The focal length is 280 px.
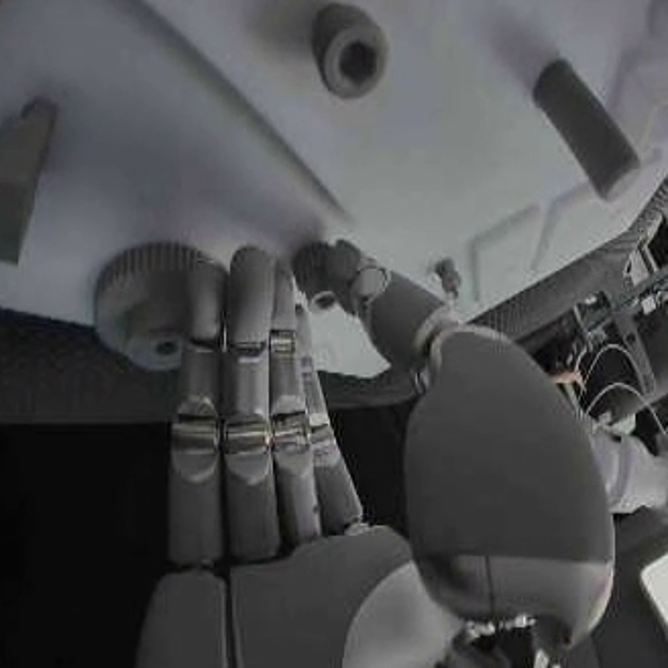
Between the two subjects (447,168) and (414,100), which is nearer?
(414,100)

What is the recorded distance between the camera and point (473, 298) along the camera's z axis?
0.796 feet

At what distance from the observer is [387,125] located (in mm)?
76

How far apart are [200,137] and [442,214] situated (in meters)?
0.11

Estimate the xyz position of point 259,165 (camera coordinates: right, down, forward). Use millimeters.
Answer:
(-25, -44, 84)

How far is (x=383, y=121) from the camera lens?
7.4 centimetres

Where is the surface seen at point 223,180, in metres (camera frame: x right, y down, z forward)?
(-0.037, -0.041, 0.084)

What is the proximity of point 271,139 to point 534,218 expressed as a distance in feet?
0.52

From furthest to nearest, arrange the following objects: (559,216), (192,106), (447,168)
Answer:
(559,216) → (447,168) → (192,106)

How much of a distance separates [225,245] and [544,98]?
0.13m

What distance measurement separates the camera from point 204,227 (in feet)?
0.32

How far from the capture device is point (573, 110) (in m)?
0.06

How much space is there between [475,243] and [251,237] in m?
0.13

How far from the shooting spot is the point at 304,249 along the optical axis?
0.12 meters

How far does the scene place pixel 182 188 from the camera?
0.08 meters

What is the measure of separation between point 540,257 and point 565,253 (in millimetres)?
48

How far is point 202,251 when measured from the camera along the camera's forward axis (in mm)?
105

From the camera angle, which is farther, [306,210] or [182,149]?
[306,210]

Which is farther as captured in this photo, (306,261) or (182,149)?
(306,261)

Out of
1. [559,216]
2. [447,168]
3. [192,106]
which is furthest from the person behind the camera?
[559,216]

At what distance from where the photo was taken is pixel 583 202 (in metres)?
0.13

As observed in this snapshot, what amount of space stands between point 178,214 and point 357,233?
76 millimetres

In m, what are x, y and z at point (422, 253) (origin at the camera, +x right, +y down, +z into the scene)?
(0.051, -0.039, 0.155)
